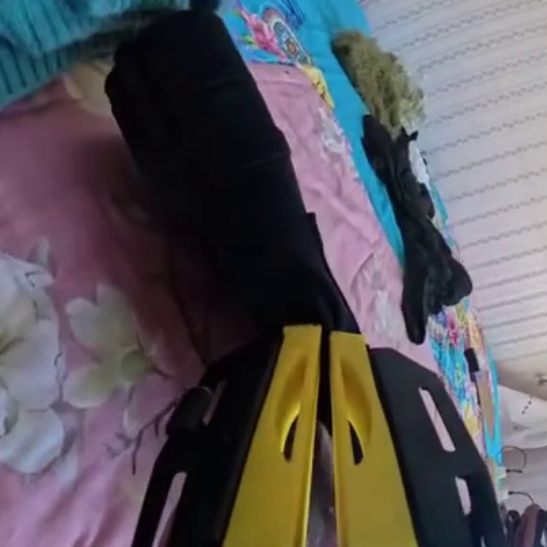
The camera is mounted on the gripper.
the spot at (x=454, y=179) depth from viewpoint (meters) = 2.01
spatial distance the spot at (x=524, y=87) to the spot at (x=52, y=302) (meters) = 2.25
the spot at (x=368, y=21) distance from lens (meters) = 1.82
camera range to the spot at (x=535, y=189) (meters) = 1.81
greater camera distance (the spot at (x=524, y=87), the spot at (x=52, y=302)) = spot at (x=524, y=87)
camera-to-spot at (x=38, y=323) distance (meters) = 0.22
